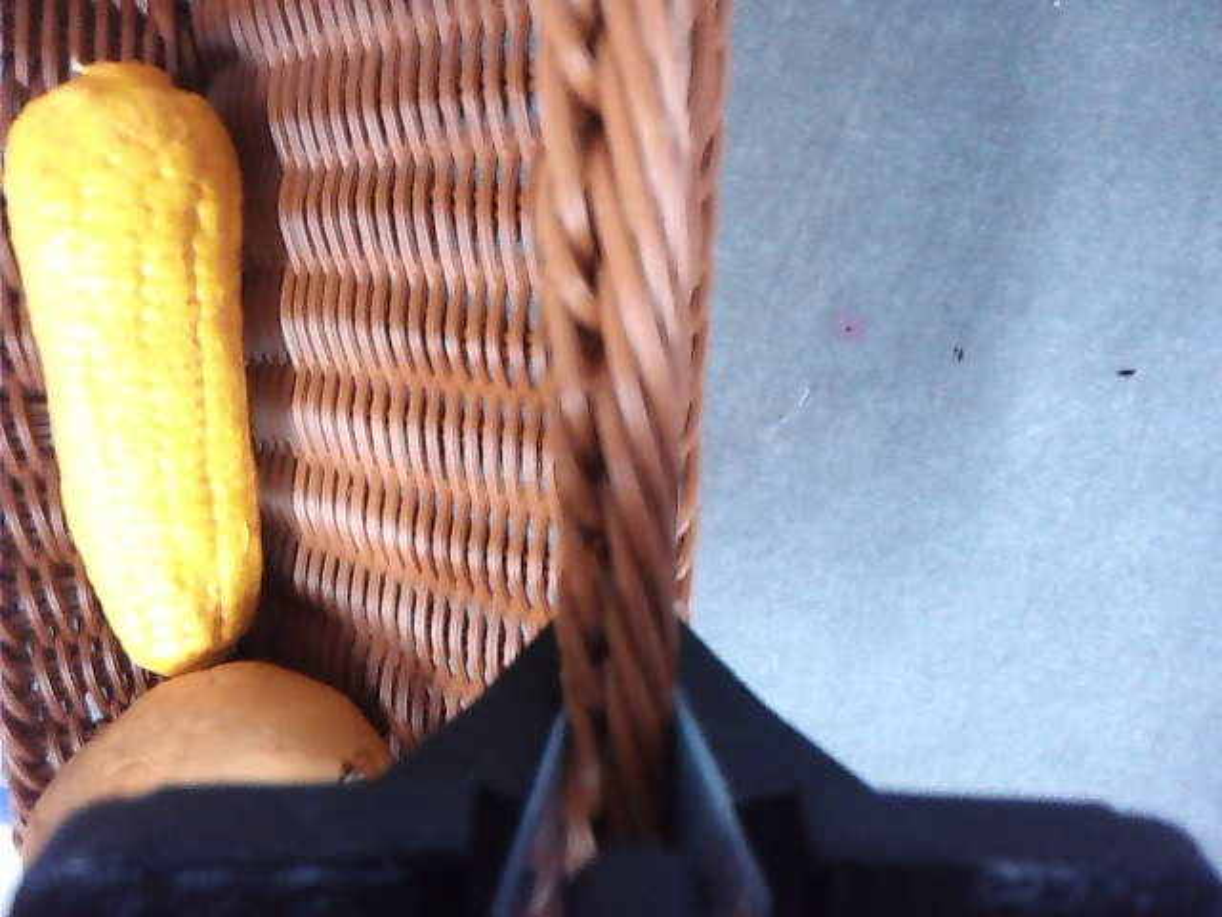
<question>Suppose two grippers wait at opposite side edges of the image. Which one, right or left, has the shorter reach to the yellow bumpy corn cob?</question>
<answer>Left</answer>
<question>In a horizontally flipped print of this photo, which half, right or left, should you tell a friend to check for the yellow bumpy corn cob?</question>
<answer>Right</answer>
